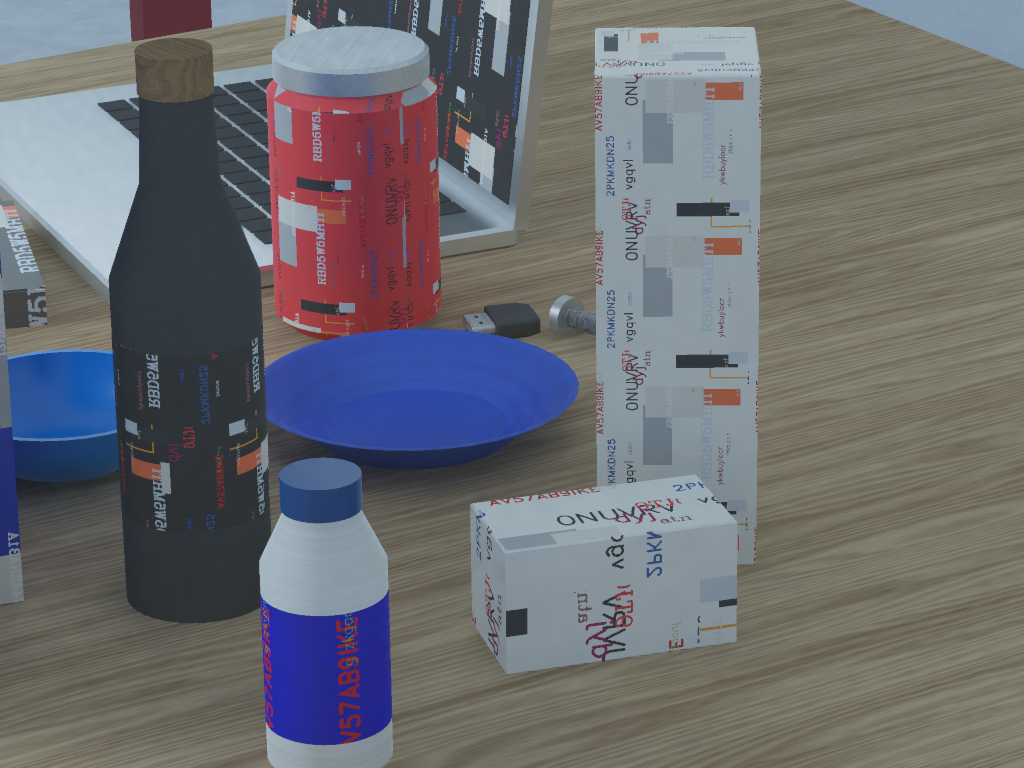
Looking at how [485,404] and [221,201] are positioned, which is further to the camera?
[485,404]

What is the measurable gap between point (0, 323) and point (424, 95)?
13.64 inches

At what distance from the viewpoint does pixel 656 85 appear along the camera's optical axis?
146.7 cm

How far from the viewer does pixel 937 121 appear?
2096mm

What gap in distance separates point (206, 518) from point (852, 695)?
0.871 ft

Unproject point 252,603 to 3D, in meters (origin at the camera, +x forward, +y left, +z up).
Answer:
(1.507, 0.105, -0.089)

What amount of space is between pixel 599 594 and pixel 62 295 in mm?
495

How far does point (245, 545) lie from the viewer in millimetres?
1496

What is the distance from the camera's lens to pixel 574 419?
5.557ft

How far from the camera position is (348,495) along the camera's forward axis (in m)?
1.34

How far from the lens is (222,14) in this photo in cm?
557.9

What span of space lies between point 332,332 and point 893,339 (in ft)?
0.88

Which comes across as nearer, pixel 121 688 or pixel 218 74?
pixel 121 688

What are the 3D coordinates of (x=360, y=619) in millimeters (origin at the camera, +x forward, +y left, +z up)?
(1352, 55, -85)

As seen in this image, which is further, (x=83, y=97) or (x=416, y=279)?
(x=83, y=97)

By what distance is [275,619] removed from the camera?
1.35 m

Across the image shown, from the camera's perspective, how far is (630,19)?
7.525 feet
